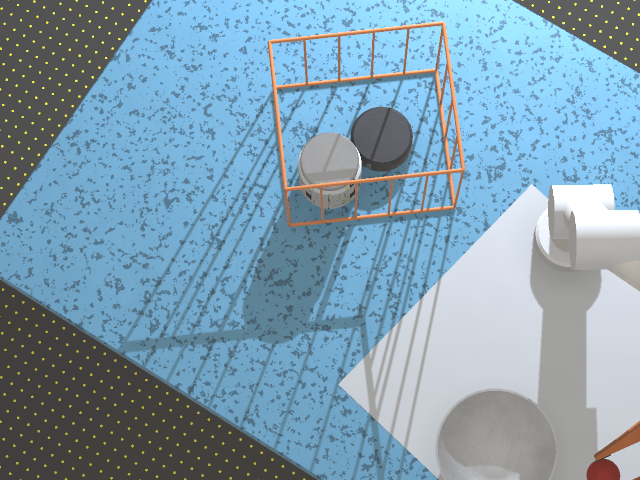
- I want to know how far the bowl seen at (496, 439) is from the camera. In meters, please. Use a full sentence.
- In this image, the depth of the bowl seen at (496, 439) is roughly 2.33 m.
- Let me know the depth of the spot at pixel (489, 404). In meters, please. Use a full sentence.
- The spot at pixel (489, 404) sits 2.33 m from the camera.
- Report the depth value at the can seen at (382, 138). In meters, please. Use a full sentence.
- The range from the camera to the can seen at (382, 138) is 2.40 m.
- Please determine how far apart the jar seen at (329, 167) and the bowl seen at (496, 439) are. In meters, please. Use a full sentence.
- The segment joining the jar seen at (329, 167) and the bowl seen at (496, 439) has a length of 0.42 m.
